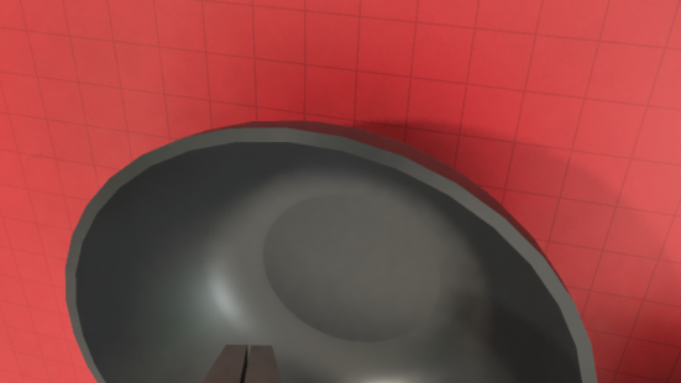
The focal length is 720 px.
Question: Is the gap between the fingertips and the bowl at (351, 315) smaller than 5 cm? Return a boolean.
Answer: false

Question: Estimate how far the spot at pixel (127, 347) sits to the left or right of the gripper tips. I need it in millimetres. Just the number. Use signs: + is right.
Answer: -40

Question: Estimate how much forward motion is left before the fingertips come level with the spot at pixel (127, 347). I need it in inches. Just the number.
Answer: 2.1

